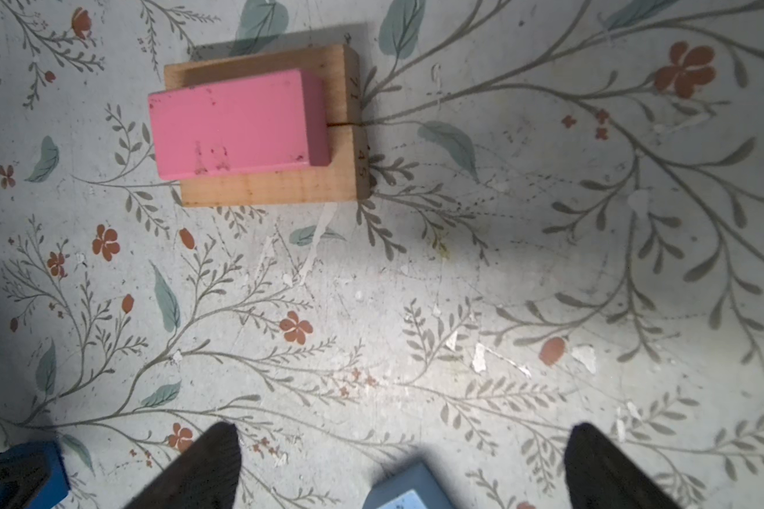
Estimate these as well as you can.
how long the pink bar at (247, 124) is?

6.2 centimeters.

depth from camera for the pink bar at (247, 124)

12.7 centimeters.

